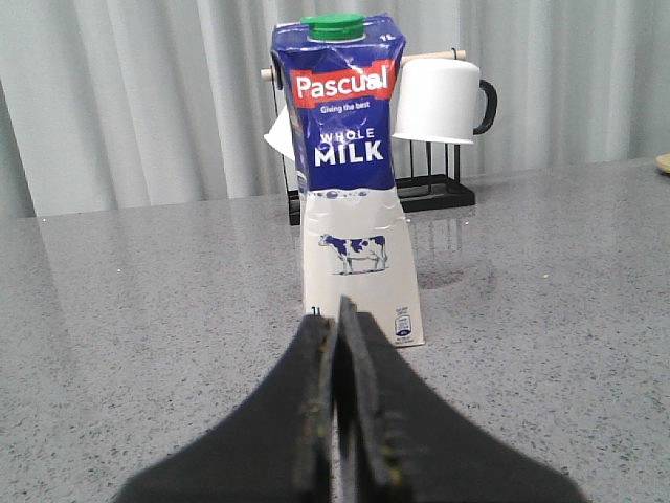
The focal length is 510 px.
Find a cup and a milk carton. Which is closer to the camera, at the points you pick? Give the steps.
Cup: at (438, 88), depth ≈ 54.2 cm
Milk carton: at (336, 60), depth ≈ 26.8 cm
Depths: 26.8 < 54.2
Answer: milk carton
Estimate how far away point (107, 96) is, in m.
0.707
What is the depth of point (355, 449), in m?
0.088
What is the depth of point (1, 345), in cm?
38.0
